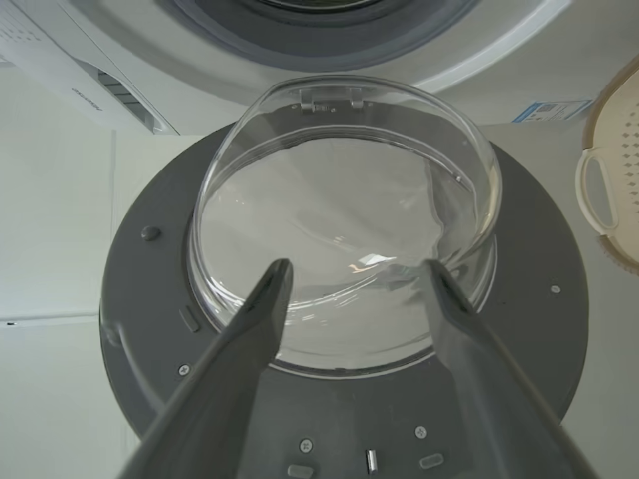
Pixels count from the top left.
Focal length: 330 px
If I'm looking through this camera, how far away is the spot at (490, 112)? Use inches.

It's 15.7 inches away.

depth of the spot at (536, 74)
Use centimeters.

32.9 centimeters or so.

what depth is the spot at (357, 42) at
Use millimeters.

It's 336 millimeters away.

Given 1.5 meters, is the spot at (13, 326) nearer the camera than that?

Yes

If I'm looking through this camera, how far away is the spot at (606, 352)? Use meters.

The spot at (606, 352) sits about 0.465 meters away.

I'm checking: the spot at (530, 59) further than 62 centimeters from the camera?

No

